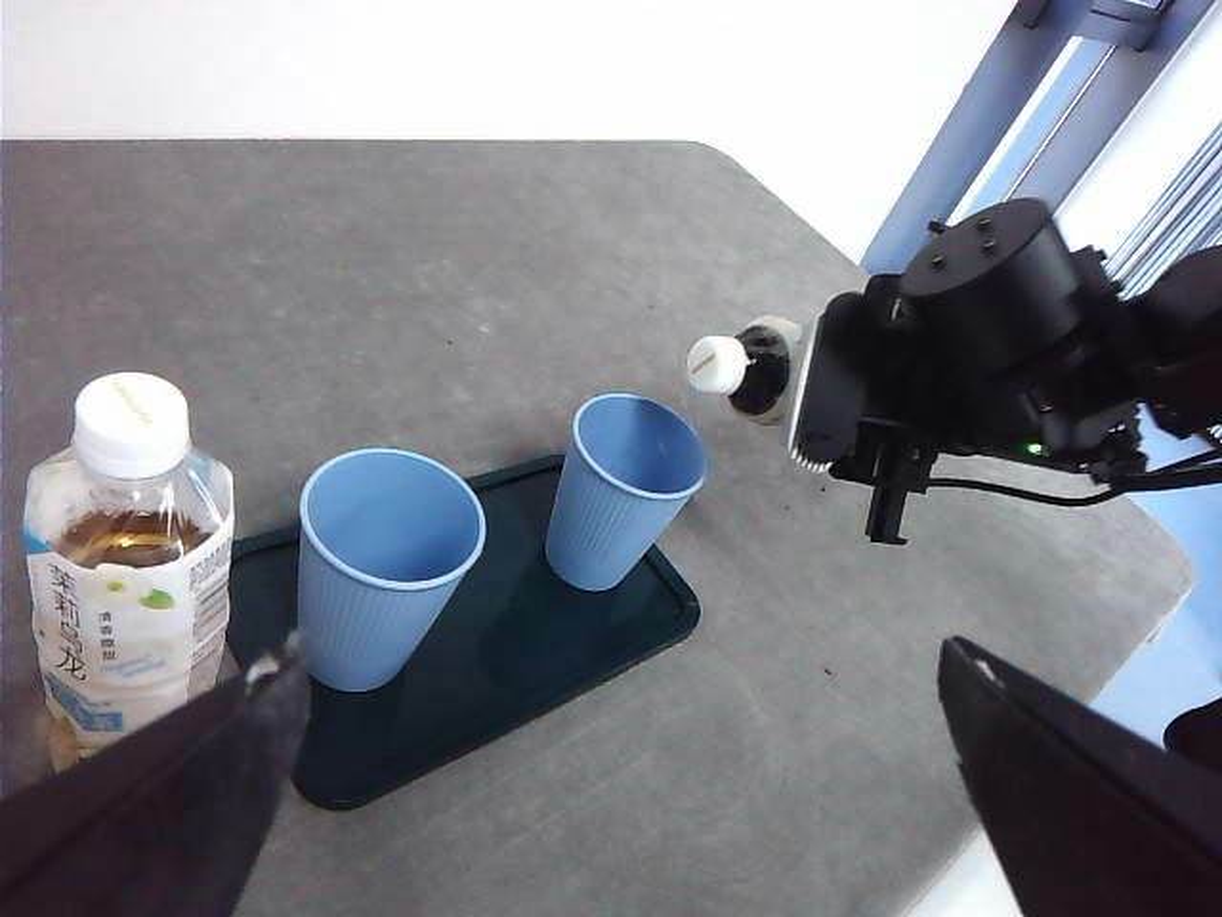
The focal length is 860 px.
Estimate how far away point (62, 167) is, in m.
0.646
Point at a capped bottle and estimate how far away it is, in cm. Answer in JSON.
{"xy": [724, 363], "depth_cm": 43.6}
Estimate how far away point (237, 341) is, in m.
0.593
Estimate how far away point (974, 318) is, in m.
0.347
